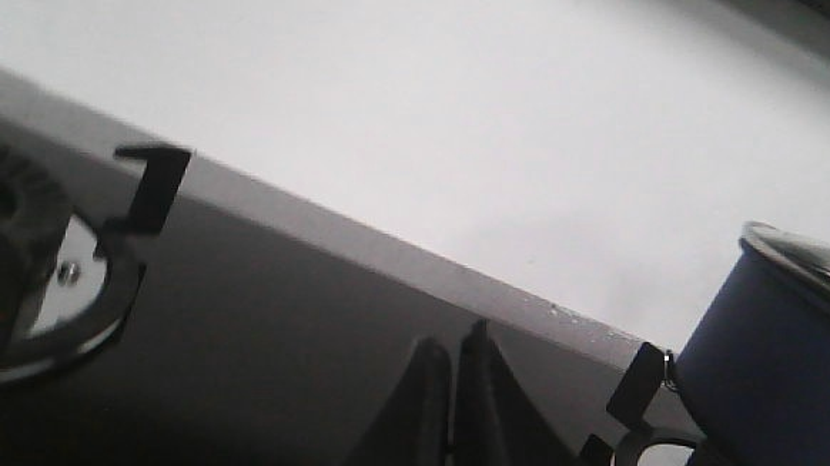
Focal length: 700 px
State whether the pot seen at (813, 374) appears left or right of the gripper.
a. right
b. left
a
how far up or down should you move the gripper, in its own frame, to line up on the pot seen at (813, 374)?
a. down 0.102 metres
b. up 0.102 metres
a
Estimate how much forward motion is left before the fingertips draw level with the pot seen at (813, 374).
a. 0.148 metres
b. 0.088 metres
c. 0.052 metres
a
